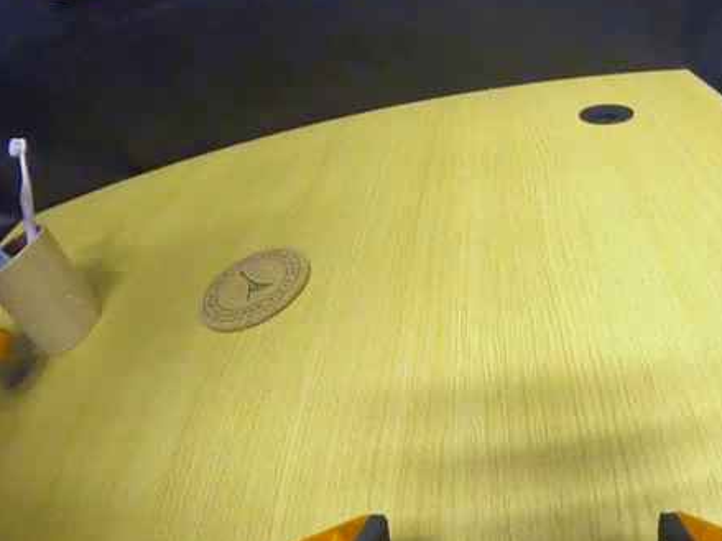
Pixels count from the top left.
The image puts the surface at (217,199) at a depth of 54.4cm.
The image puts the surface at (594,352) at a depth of 23.3cm.
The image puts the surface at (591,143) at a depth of 40.3cm.
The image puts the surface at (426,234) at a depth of 36.6cm.
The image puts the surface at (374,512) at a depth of 20.7cm.
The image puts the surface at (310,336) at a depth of 31.8cm.
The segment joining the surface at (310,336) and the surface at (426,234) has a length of 11.6cm.
